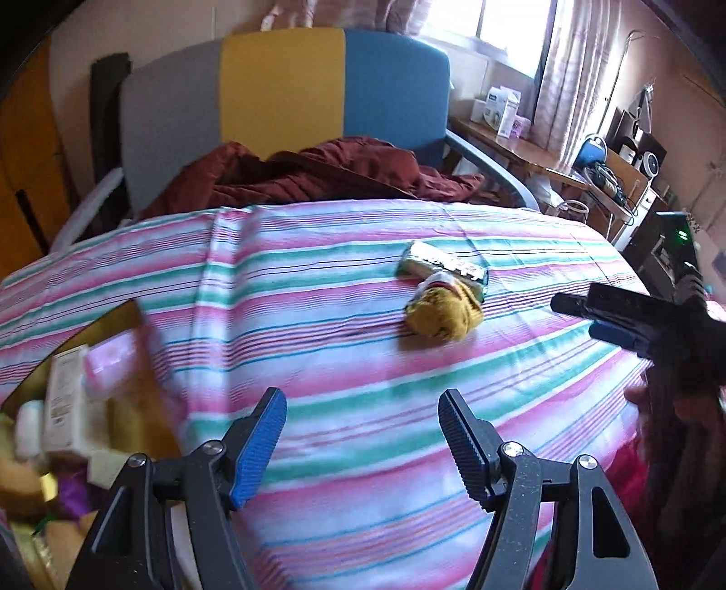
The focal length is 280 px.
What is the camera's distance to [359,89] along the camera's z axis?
2.116 ft

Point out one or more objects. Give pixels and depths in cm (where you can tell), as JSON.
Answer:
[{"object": "maroon jacket", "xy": [318, 175], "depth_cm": 45.1}, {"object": "striped tablecloth", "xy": [345, 477], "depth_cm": 17.6}, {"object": "rolled yellow sock", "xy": [443, 320], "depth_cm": 23.5}, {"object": "green biscuit packet", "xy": [443, 266]}, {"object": "gold box", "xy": [136, 363], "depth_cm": 16.3}]

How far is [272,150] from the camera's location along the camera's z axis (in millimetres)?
720

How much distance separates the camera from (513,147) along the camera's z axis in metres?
0.824

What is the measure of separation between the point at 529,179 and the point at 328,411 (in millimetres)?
1182

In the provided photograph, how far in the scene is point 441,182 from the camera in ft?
1.718

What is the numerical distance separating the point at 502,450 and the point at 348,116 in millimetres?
920

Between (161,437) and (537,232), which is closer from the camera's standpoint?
(161,437)

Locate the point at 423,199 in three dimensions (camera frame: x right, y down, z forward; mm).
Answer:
(109, -207, 452)

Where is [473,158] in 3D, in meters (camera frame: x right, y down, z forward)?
(0.355, -0.503, 0.723)

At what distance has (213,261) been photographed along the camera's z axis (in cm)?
29.2

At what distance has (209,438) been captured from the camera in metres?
0.181

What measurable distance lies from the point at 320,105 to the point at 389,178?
44.9 centimetres

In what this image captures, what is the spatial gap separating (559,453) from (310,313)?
0.283 m

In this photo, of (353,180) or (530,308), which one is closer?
(530,308)

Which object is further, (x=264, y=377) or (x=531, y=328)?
(x=531, y=328)

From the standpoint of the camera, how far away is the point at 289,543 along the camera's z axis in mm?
139

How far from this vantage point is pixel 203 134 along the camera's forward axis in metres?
0.612
